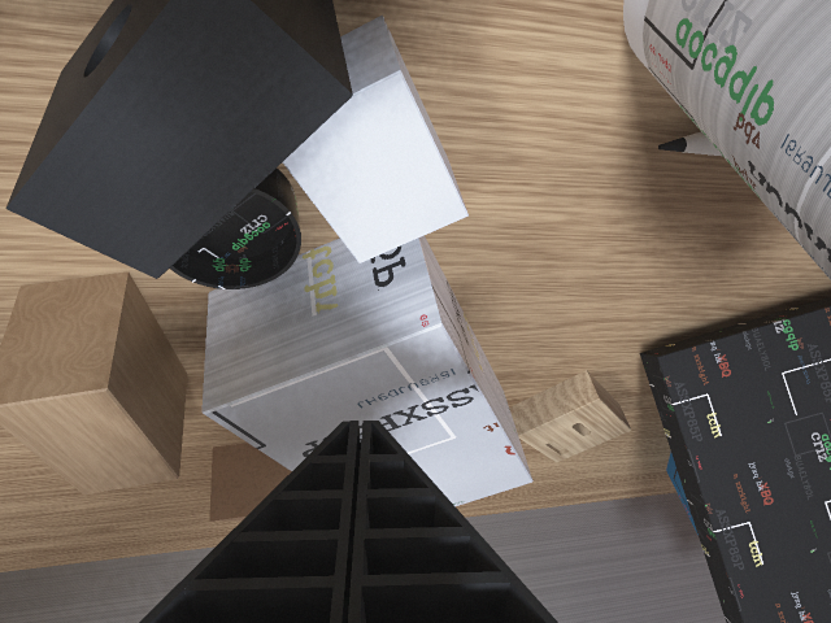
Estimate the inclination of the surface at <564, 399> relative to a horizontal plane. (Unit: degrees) 90 deg
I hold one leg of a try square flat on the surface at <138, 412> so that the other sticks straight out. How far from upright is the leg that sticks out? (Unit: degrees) 90 deg
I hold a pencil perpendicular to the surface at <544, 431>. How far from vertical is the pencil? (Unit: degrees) 2 deg
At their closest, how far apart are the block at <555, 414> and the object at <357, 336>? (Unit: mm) 23 millimetres
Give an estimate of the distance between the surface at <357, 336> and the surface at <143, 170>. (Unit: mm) 94 millimetres
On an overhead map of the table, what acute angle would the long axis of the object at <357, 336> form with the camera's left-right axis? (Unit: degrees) 70 deg
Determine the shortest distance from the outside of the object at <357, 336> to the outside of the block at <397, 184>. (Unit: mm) 14 millimetres
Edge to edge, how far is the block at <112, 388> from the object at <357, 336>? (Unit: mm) 26 millimetres
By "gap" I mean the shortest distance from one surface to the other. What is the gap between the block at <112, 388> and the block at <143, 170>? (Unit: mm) 64 millimetres
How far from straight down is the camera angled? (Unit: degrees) 52 deg
